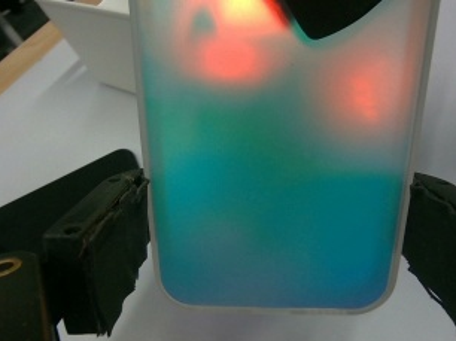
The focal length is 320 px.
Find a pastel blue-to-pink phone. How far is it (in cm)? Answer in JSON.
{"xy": [280, 102], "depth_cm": 7.8}
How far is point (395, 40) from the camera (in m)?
0.071
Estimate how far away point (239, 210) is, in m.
0.085
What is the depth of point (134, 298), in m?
0.205
